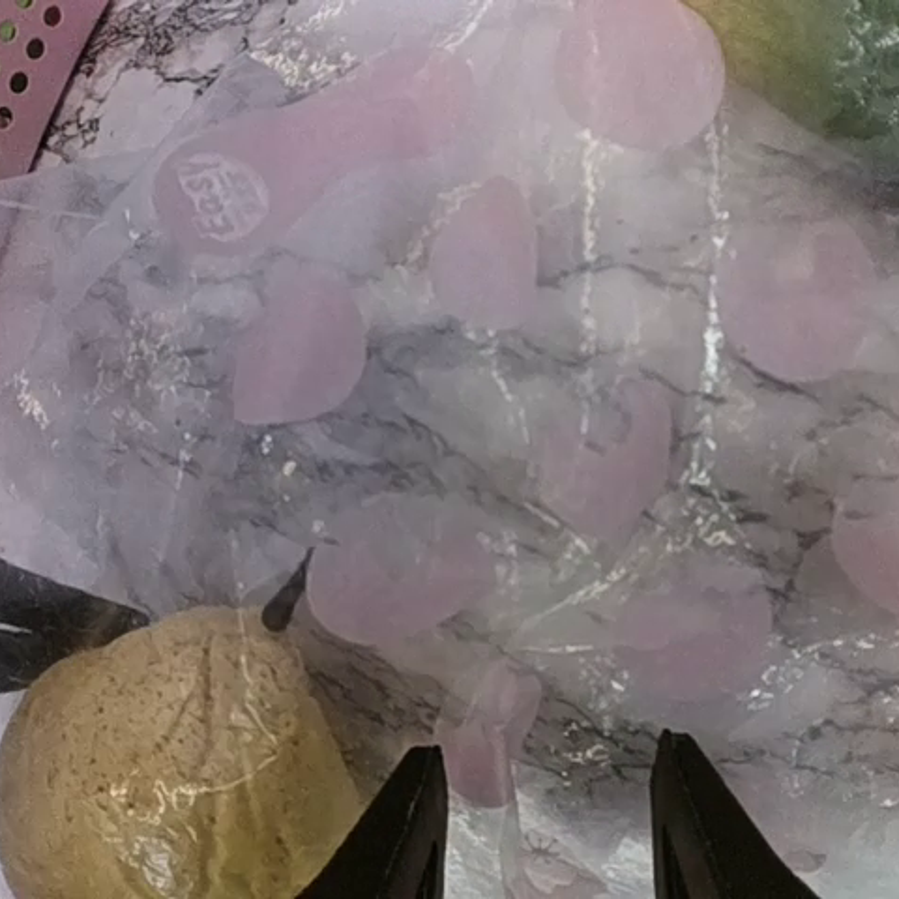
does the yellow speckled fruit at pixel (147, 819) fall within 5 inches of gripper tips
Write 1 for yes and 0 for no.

1

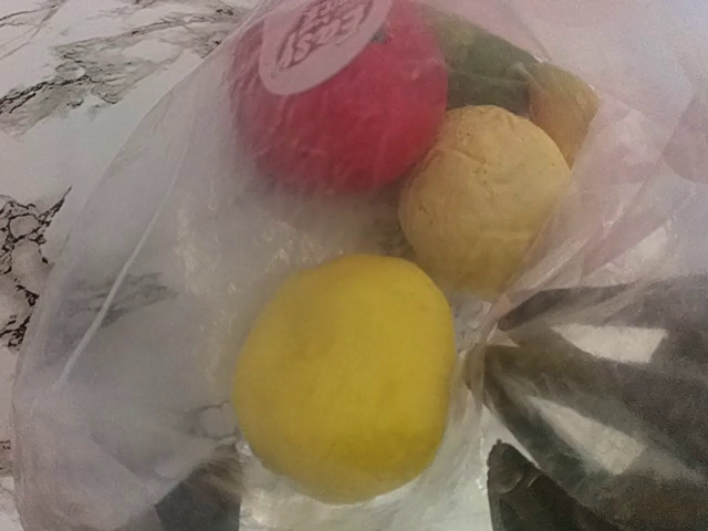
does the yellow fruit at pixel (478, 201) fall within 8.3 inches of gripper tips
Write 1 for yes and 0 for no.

1

